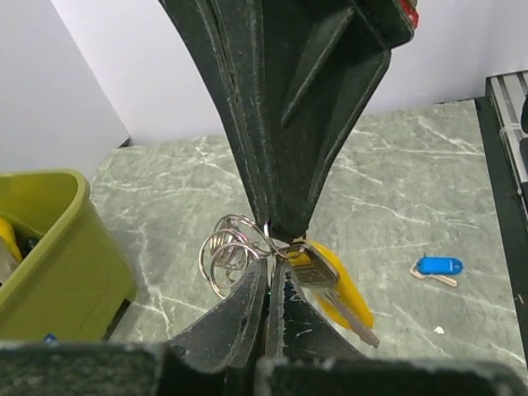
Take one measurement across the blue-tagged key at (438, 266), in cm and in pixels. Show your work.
Real span ≈ 4.8 cm
Endpoints: (417, 266), (462, 266)
Apparent span = 462 - 417 = 45 px
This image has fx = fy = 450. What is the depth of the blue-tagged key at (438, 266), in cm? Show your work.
Distance = focal length × real span / apparent span = 450 × 4.8 / 45 = 48.0 cm
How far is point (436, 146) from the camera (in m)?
0.644
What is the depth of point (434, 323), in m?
0.442
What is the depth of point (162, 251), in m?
0.636
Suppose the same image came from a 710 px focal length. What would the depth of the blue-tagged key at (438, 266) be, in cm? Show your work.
Distance = focal length × real span / apparent span = 710 × 4.8 / 45 = 75.7 cm
